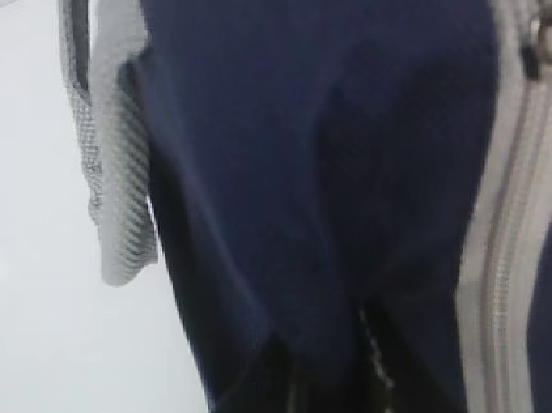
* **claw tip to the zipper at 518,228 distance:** 4.2 cm
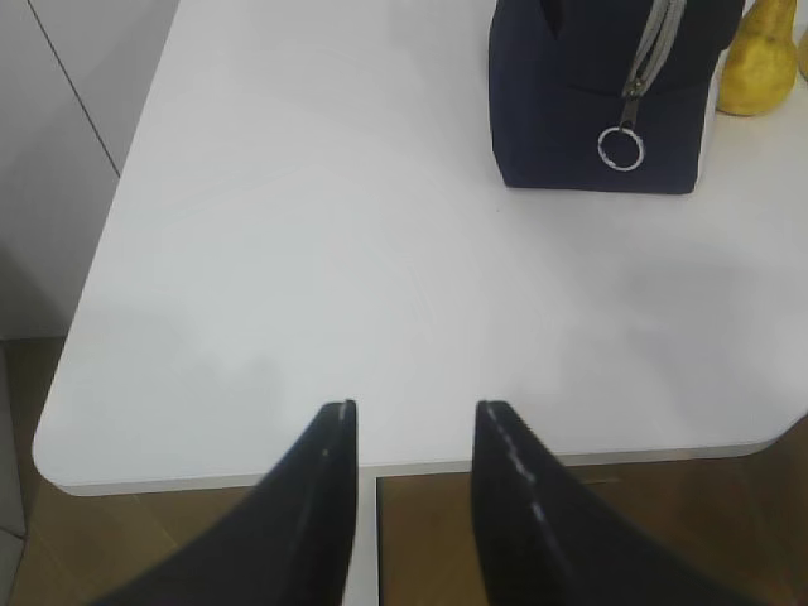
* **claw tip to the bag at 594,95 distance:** 30.9 cm
